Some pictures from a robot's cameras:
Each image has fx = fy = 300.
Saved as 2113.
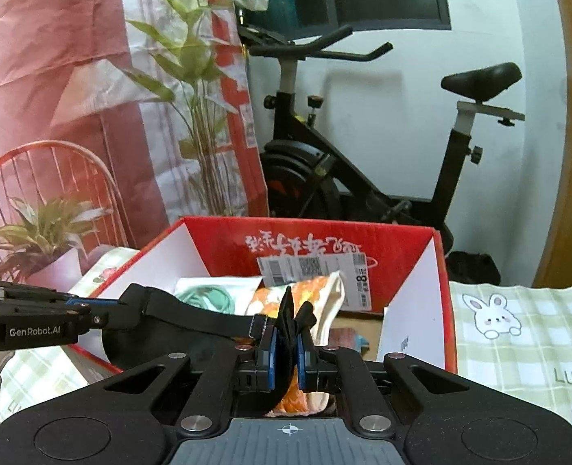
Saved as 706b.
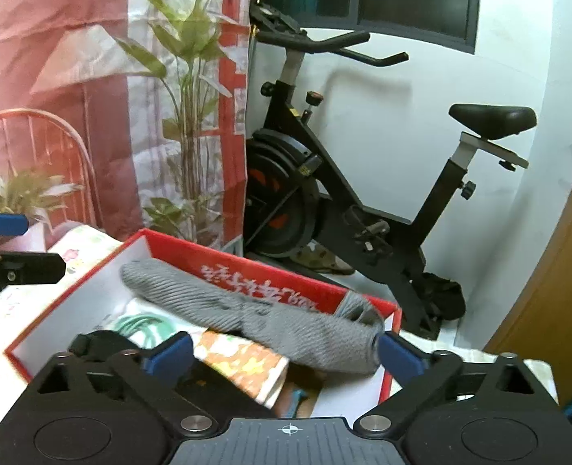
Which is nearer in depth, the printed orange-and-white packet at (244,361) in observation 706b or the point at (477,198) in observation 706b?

The printed orange-and-white packet at (244,361) in observation 706b

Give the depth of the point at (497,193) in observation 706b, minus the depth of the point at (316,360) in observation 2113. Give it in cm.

81.0 cm

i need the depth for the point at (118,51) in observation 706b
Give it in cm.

49.7 cm

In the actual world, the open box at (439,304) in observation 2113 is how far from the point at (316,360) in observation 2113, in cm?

14.3 cm

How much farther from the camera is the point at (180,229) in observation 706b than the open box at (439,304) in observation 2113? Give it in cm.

67.1 cm

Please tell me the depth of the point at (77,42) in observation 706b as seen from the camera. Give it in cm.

40.8 cm

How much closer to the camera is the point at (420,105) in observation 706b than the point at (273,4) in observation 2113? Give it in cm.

26.5 cm

